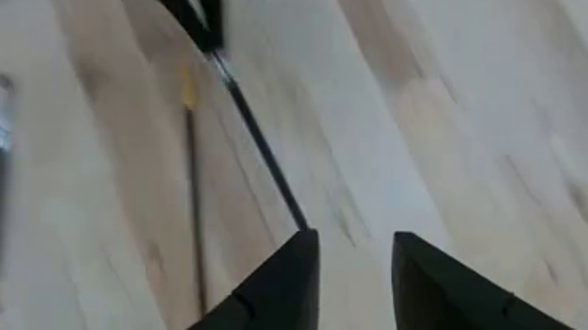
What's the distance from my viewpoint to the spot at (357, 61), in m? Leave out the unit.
0.332
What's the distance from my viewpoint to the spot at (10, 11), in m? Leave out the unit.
0.352
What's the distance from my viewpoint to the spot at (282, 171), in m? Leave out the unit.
0.320
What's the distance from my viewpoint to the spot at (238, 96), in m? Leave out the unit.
0.332
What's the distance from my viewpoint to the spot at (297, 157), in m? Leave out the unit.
0.322
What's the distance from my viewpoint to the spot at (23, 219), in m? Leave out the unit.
0.324
